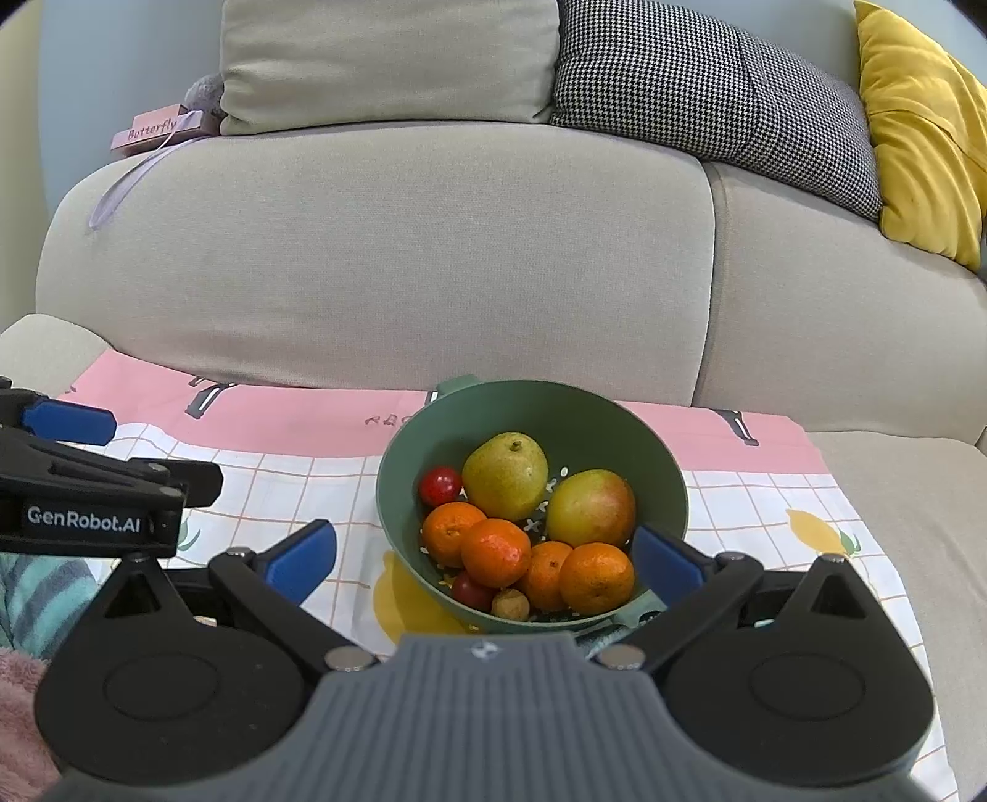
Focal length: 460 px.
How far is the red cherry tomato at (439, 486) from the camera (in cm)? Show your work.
Actual size ~ 3.2 cm
Opposite edges: (418, 493), (461, 479)
Size in the image = sqrt((461 - 418)**2 + (493 - 479)**2) = 45 px
Depth = focal length * actual size / size in the image = 460 * 3.2 / 45 = 32.7 cm
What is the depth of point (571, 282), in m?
0.433
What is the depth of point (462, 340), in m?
0.449
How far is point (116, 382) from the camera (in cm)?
40.2
